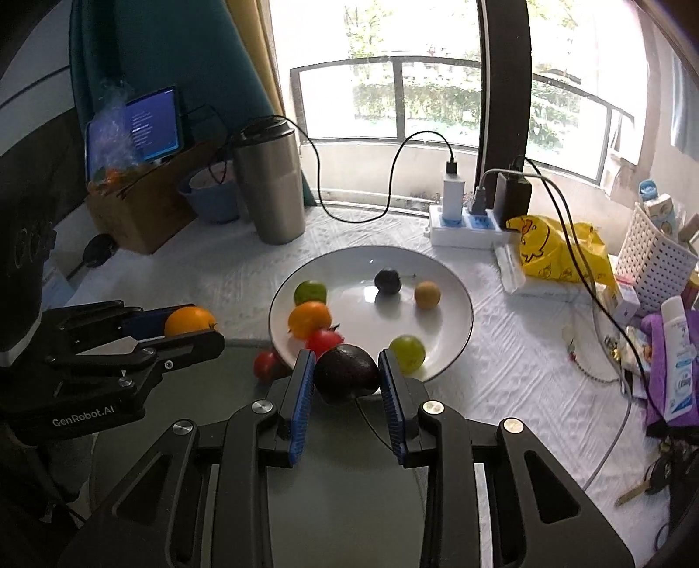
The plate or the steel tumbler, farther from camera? the steel tumbler
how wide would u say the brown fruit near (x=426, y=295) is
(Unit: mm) 25 mm
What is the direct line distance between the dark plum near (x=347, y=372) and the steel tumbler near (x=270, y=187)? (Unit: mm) 272 mm
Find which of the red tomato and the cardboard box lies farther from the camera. the cardboard box
